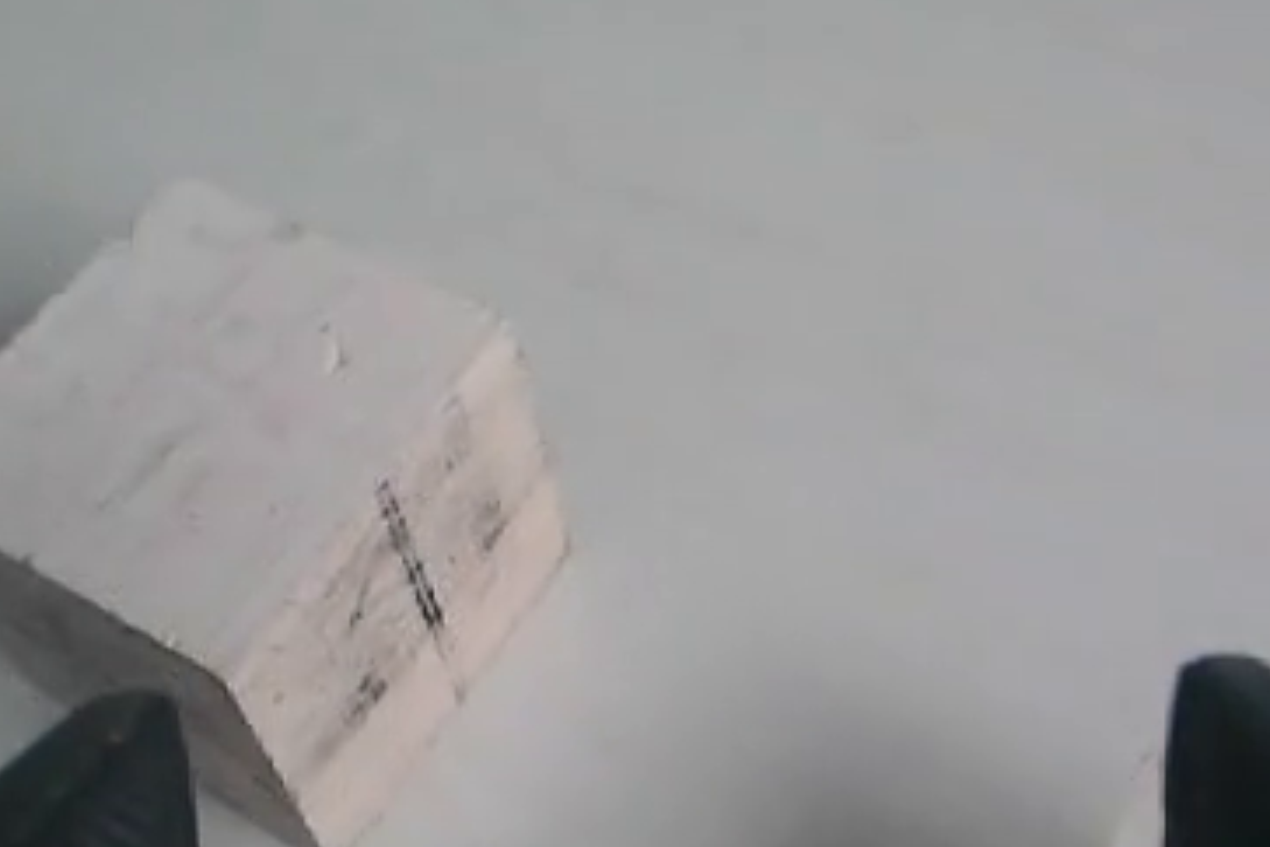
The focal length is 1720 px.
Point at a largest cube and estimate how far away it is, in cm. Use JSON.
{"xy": [246, 484], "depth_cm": 28.4}
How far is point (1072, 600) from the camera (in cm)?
34.6
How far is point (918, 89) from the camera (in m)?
0.439
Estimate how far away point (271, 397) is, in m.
0.295
